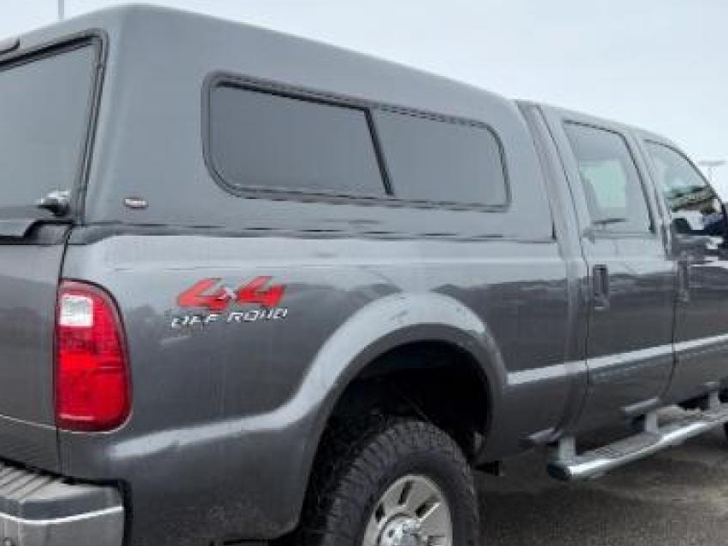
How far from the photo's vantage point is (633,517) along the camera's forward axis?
4643 millimetres

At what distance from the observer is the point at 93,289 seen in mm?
2157

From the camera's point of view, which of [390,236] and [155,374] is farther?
[390,236]

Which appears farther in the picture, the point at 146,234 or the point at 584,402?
the point at 584,402

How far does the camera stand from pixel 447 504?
3.09 metres

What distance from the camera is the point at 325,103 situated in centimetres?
297

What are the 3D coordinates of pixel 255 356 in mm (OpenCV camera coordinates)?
(-295, 228, 2438)

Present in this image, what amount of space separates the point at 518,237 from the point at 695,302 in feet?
5.16

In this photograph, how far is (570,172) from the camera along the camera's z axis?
4030 mm

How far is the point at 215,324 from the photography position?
2.35 m

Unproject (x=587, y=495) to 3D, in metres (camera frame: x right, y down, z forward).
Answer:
(1.23, 1.23, 5.04)

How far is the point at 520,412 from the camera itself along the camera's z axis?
3.51m

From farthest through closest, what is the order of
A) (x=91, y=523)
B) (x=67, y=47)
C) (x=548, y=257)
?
(x=548, y=257) > (x=67, y=47) > (x=91, y=523)

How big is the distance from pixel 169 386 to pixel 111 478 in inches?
10.5

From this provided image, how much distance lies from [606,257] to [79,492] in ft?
8.73

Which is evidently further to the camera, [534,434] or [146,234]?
[534,434]

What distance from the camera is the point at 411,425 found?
2.98 m

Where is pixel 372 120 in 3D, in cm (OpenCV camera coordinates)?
(3, -52, 315)

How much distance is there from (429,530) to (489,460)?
60 cm

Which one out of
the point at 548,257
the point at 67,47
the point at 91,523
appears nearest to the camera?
the point at 91,523

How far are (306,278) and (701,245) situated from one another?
2.94 meters

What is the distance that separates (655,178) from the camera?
4732 mm

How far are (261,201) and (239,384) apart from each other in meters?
0.56
